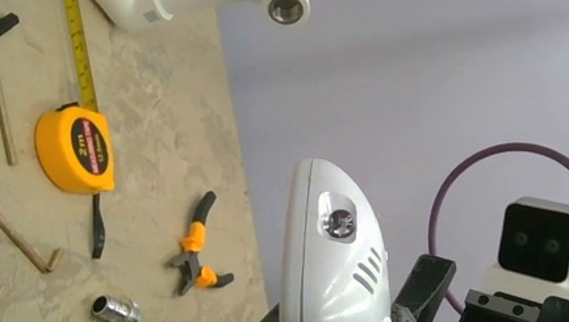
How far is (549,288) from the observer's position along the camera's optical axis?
0.965 ft

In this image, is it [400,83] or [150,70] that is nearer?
[150,70]

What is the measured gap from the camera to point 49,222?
38.4 cm

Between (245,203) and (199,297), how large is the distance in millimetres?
225

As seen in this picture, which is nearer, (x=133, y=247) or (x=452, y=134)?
(x=133, y=247)

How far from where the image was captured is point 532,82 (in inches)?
30.34

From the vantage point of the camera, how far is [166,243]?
531 mm

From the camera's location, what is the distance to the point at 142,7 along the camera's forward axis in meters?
0.504

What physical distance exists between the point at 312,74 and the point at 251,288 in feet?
1.060

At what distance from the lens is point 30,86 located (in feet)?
1.319

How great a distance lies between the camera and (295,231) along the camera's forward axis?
0.111 m

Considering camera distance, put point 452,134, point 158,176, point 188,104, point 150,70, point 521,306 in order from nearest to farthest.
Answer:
point 521,306 < point 158,176 < point 150,70 < point 188,104 < point 452,134

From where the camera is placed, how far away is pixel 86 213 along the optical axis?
1.395 feet

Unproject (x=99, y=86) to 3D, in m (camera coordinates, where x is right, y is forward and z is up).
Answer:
(-0.144, 0.484, 0.057)

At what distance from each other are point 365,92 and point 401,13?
4.86 inches

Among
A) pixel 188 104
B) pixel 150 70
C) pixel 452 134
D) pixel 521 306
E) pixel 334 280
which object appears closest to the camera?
pixel 334 280

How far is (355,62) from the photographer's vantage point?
832mm

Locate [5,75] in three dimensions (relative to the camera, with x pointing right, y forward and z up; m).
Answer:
(-0.168, 0.383, 0.050)

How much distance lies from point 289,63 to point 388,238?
29.3 cm

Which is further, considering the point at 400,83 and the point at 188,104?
the point at 400,83

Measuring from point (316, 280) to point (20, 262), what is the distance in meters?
0.295

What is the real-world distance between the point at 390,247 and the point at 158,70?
0.398 metres

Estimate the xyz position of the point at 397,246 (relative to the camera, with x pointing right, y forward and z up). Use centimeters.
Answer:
(16.3, 79.3, -12.3)
